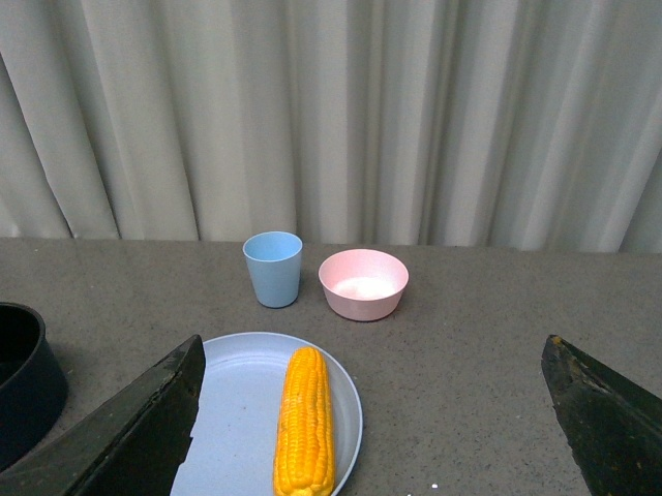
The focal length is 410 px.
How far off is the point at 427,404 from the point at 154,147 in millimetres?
522

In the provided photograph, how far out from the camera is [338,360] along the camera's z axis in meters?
0.472

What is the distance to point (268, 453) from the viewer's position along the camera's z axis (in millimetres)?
366

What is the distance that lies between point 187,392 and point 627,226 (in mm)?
781

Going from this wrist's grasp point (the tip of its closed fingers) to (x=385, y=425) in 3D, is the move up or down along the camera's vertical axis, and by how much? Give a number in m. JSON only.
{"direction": "down", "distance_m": 0.144}

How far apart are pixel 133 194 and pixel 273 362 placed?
1.276ft

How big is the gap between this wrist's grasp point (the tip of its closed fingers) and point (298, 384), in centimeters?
29.7

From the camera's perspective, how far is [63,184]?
0.648 meters

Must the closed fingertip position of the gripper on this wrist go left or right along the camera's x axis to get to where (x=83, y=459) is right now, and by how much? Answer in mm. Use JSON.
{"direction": "left", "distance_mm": 46}

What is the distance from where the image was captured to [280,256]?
0.572 metres

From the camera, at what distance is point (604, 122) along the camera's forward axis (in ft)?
2.006

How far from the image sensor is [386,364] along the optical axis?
46.4cm

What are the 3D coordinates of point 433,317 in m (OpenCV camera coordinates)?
(0.132, 0.084, 0.534)

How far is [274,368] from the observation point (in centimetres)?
45.0

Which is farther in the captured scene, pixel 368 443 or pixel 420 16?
pixel 420 16

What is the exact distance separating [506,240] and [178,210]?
0.568 m

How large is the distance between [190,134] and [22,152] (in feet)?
0.873

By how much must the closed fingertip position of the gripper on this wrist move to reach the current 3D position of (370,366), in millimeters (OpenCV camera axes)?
(36, 105, 361)

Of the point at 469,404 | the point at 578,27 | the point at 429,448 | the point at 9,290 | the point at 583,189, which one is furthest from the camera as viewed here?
the point at 583,189

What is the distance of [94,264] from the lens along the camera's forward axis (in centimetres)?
65.2

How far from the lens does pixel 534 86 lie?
23.71 inches

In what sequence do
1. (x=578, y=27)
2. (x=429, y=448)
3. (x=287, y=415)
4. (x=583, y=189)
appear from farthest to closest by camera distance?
1. (x=583, y=189)
2. (x=578, y=27)
3. (x=429, y=448)
4. (x=287, y=415)

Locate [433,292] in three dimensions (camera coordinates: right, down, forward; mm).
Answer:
(144, 57, 582)

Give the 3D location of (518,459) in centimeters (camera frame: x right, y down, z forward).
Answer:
(16.7, 18.5, 36.5)

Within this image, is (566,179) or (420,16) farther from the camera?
(566,179)

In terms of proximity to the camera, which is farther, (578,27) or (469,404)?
(578,27)

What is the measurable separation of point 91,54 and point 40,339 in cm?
41.4
